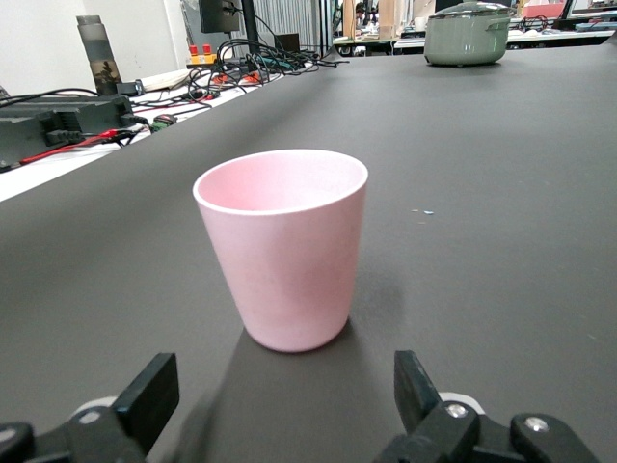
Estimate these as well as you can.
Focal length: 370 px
### The pink cup is how far from the camera? Roughly is fine.
~132 mm

### What distance separates the pot located at x=466, y=33 from the pink cup located at x=281, y=211? Roughly is fine.
~1187 mm

### gripper aperture needed for the pink cup? Roughly is fine.
~64 mm

### From end to end, how long is the pink cup? Roughly is fine.
~97 mm

